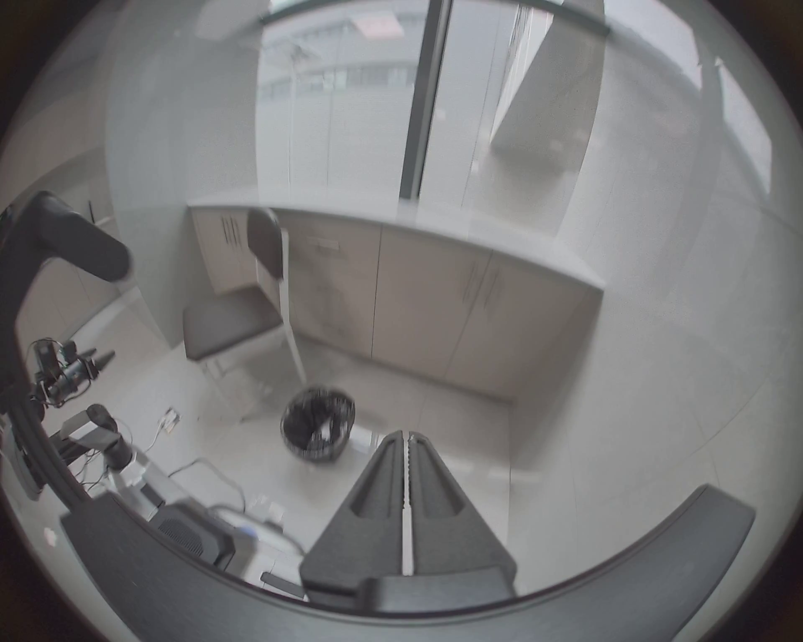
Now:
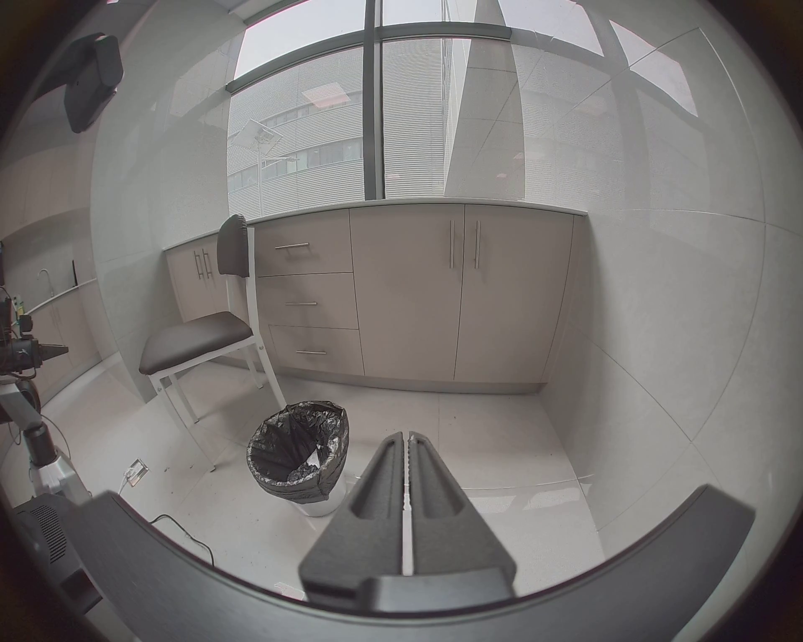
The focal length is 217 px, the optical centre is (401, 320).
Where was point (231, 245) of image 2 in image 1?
[265, 244]
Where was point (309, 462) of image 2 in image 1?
[322, 432]
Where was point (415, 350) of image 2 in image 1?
[417, 350]
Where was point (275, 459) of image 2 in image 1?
[298, 429]
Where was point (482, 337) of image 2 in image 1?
[474, 355]
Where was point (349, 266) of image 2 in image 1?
[373, 274]
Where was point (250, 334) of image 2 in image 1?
[280, 322]
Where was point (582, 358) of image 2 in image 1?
[546, 401]
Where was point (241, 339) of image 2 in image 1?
[272, 327]
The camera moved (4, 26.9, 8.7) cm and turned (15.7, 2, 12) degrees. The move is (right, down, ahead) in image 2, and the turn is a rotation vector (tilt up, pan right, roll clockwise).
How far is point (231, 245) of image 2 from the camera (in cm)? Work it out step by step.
Same point in image 1: (265, 244)
Lens distortion: too large to triangulate
Depth by eye ≈ 58.3 cm
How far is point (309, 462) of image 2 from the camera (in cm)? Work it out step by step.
Same point in image 1: (322, 432)
Lens distortion: too large to triangulate
Depth by eye ≈ 50.7 cm
